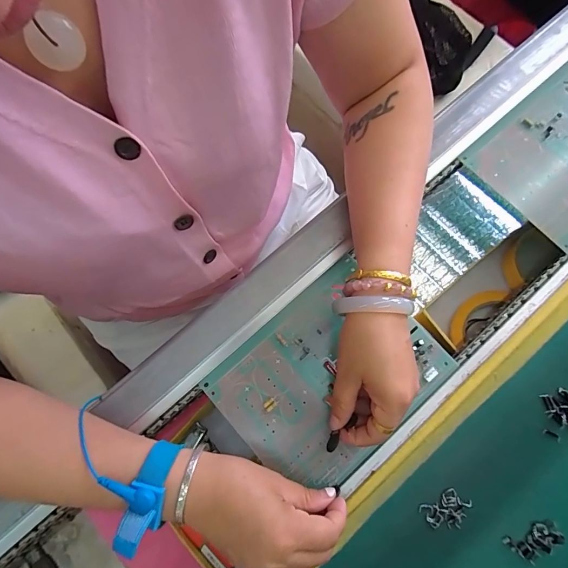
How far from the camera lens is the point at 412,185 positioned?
1.032 ft

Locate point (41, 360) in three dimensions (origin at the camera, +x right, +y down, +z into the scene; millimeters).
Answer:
(-355, 115, 565)

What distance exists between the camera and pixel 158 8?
0.684 feet

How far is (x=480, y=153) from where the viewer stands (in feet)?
1.290

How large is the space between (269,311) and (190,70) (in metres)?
0.197

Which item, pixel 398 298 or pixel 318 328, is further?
pixel 318 328

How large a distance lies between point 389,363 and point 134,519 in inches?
7.96

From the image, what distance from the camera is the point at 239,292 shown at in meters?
0.352

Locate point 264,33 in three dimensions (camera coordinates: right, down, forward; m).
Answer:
(-0.011, -0.150, 0.241)

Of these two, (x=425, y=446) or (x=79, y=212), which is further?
(x=425, y=446)

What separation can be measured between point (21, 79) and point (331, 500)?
32.5cm

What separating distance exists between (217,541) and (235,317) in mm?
175

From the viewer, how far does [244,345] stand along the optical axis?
1.150ft

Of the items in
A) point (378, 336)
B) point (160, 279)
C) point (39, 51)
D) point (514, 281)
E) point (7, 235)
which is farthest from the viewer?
point (514, 281)

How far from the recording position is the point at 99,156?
237mm

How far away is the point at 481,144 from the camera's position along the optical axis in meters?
0.400

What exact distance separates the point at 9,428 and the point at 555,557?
0.426m

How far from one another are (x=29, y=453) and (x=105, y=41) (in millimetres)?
271

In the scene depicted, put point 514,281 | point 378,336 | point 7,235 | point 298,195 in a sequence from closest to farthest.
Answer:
point 7,235 < point 378,336 < point 514,281 < point 298,195

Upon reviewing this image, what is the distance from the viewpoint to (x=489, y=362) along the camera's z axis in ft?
1.070

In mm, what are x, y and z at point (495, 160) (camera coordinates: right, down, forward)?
(218, -125, 391)

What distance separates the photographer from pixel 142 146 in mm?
243
